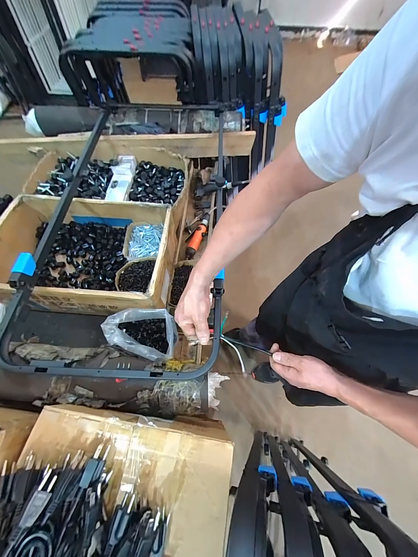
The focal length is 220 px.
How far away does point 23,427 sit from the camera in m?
0.401

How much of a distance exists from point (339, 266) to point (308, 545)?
374 millimetres

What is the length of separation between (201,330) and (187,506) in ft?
0.898

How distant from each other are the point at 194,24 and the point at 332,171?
4.566 feet

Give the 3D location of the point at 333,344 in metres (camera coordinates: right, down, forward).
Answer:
(0.263, 0.140, 0.475)

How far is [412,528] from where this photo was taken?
1.003m

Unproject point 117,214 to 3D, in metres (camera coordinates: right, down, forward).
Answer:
(-0.329, -0.229, 0.806)

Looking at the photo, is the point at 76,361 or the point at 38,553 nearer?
the point at 38,553

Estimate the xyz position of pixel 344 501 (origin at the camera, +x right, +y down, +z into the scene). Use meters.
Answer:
(0.246, 0.404, 0.407)

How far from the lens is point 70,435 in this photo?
14.89 inches

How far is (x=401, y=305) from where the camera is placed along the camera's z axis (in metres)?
0.268

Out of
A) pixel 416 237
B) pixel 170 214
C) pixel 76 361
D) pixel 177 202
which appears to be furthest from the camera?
pixel 177 202

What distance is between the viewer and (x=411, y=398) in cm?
38.9

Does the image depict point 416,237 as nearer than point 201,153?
Yes

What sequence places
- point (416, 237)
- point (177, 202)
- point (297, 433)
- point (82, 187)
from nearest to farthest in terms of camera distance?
1. point (416, 237)
2. point (177, 202)
3. point (82, 187)
4. point (297, 433)

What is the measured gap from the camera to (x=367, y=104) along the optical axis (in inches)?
8.74

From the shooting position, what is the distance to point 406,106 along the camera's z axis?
0.636 ft

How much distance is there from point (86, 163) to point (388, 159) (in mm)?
1140

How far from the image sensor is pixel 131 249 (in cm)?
79.0

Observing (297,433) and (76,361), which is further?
(297,433)

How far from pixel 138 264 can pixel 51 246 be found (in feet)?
1.210

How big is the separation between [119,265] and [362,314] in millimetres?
732

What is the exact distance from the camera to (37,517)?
0.970 feet
